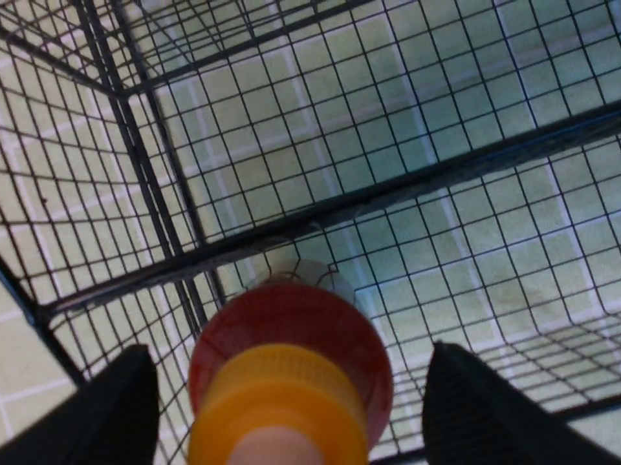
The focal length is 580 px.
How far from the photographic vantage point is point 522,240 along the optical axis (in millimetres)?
263

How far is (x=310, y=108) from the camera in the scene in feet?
0.883

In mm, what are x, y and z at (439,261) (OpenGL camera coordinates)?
(58, -13, -267)

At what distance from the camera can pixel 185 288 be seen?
0.271 m

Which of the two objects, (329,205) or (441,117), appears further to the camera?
(441,117)

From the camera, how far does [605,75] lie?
10.44 inches

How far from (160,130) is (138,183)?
27 mm

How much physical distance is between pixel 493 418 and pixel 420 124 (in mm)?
195

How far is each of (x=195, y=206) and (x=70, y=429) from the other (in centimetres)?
19.6

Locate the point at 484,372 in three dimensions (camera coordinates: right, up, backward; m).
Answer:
(0.029, -0.024, -0.101)

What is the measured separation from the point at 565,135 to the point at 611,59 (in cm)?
18.3

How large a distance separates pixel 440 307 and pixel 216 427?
0.197 metres

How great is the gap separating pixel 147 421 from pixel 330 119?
0.619 feet

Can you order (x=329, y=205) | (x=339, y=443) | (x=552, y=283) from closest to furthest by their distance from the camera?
1. (x=339, y=443)
2. (x=329, y=205)
3. (x=552, y=283)

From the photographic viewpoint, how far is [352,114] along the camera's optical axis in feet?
0.879

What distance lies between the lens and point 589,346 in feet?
0.859

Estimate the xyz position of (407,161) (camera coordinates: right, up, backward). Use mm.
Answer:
(43, 32, -267)

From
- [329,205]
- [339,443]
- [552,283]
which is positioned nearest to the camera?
[339,443]

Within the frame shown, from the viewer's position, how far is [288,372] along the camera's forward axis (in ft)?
0.287

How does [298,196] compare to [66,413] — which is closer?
[66,413]

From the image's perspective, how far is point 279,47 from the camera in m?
0.269

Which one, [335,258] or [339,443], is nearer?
[339,443]

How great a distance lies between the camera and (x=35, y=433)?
0.079 metres
